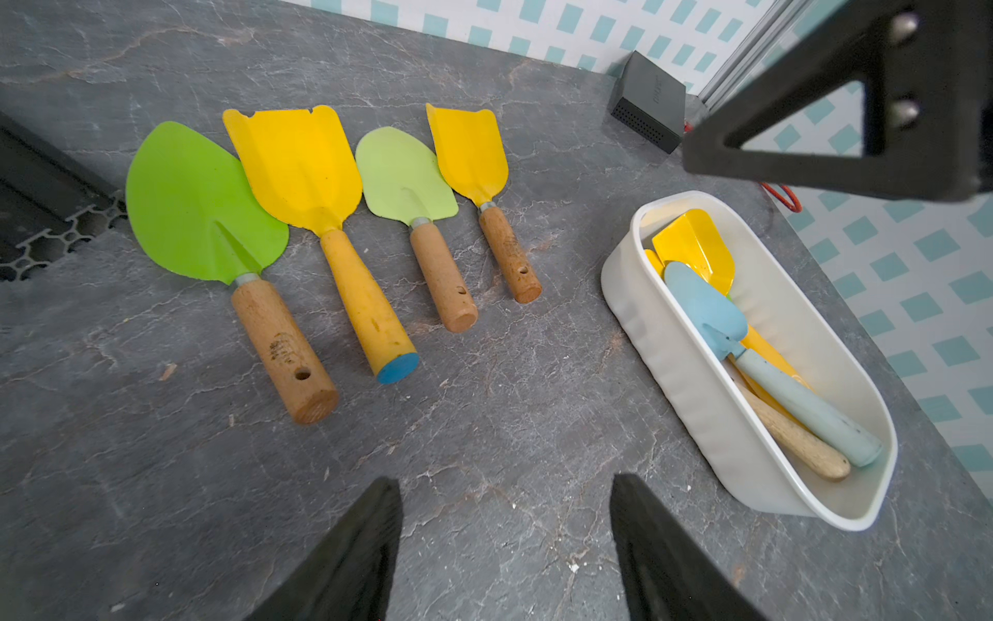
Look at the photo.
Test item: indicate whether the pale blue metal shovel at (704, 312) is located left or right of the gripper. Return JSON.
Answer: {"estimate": "right"}
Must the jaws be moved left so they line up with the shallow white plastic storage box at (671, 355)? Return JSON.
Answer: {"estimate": false}
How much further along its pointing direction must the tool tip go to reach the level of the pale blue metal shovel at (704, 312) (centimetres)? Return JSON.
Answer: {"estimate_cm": 22}
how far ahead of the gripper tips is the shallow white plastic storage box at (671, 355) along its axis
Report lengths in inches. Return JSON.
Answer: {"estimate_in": 6}
